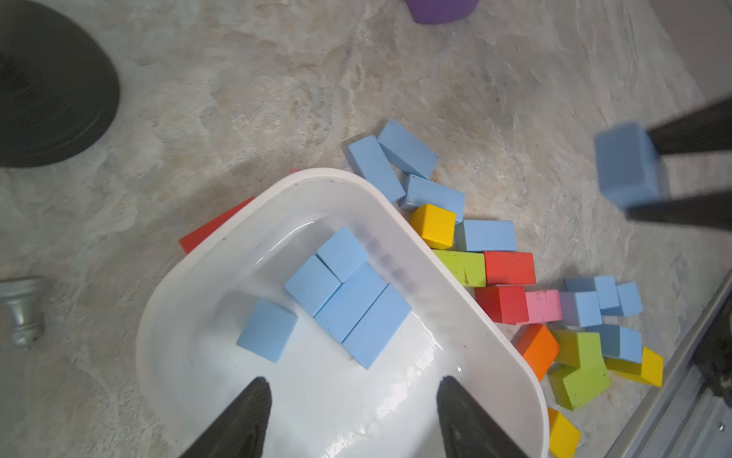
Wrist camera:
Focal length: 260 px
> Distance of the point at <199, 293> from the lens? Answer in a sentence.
That's 159 millimetres.
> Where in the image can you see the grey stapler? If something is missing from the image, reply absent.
absent
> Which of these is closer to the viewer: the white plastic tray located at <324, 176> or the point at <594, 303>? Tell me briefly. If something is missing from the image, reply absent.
Closer: the white plastic tray located at <324, 176>
